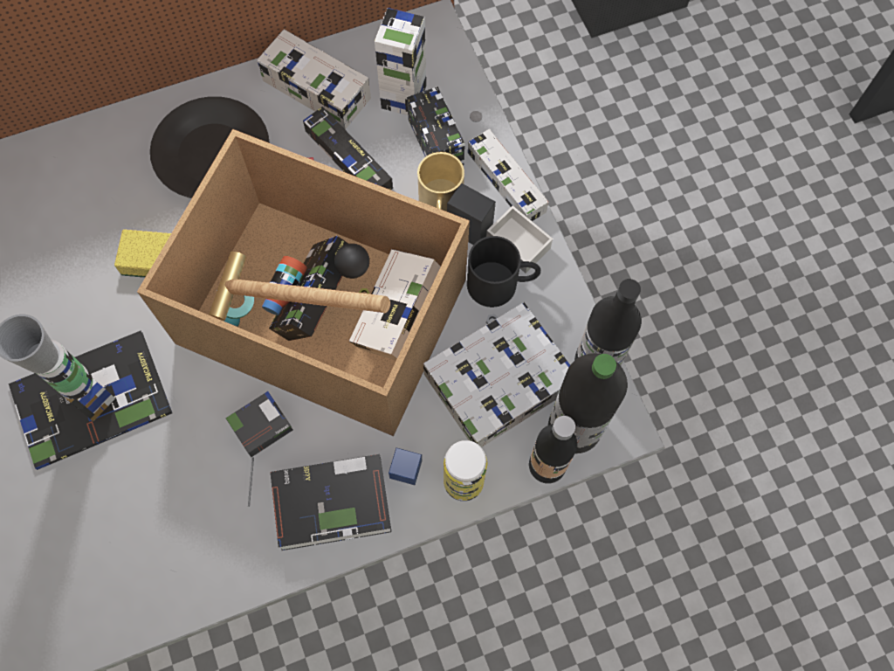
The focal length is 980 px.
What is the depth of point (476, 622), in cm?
228.0
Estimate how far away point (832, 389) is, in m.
2.486
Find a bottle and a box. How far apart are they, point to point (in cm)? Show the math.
Bottle: pixel (285, 276), depth ≈ 158.7 cm
Box: pixel (498, 375), depth ≈ 156.2 cm
Gap across the image ≈ 37.7 cm
Depth gap = 158.7 - 156.2 = 2.5 cm
Total distance = √(gap across the image² + depth gap²) = √(37.7² + 2.5²) = 37.8 cm
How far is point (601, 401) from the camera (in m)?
1.345
